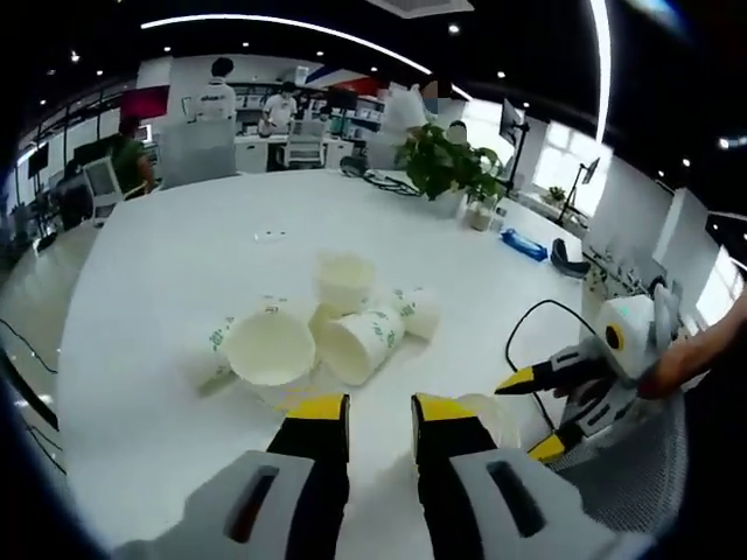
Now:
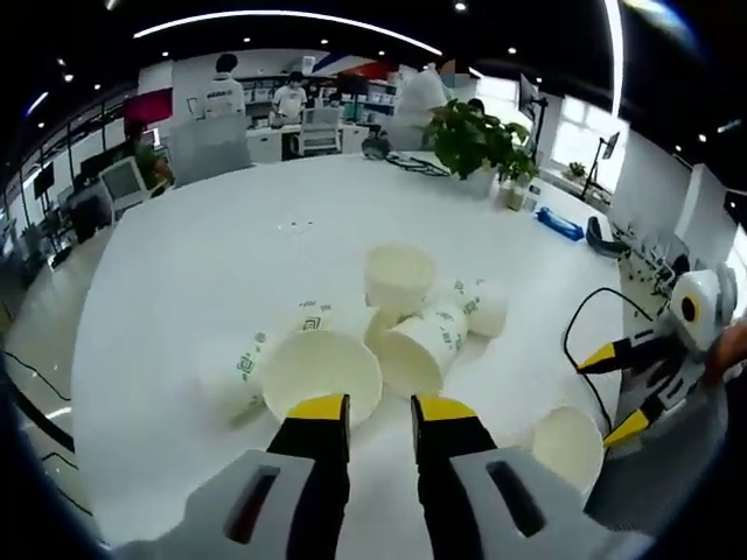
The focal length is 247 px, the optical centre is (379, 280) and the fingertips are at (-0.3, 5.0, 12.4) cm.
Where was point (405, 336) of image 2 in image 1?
[344, 327]
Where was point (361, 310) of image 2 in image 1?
[310, 304]
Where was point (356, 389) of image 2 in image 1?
[295, 362]
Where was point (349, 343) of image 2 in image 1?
[295, 327]
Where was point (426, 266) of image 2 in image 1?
[366, 271]
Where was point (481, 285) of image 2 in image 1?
[418, 292]
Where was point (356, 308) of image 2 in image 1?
[307, 302]
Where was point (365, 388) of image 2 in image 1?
[301, 361]
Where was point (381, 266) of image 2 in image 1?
[327, 268]
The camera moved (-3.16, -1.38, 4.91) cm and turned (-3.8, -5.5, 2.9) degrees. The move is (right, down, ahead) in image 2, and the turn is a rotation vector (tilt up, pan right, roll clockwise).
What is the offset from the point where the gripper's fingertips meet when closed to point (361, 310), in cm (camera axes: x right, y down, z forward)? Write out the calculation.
In image 1: (310, 304)
Lens distortion: too large to triangulate
Estimated depth: about 20.0 cm
Right of the camera = (x - centre x) * depth / focal length = (361 - 379) * 20.0 / 247 = -1.5 cm
Down from the camera = (y - centre y) * depth / focal length = (310 - 280) * 20.0 / 247 = 2.4 cm
From the fingertips = (right, down, depth) - fingertips = (-1.5, 2.4, 20.0) - (-0.3, 5.0, 12.4) = (-1.2, -2.6, 7.6) cm
Would the fingertips close on that exact spot? no
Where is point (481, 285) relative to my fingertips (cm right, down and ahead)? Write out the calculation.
In image 1: (418, 292)
Lens distortion: too large to triangulate
Estimated depth: about 25.5 cm
Right of the camera: about 11.2 cm
Down from the camera: about 0.5 cm
From the fingertips = (right, down, depth) - fingertips = (11.2, 0.5, 25.5) - (-0.3, 5.0, 12.4) = (11.5, -4.5, 13.1) cm
Would the fingertips close on that exact spot? no
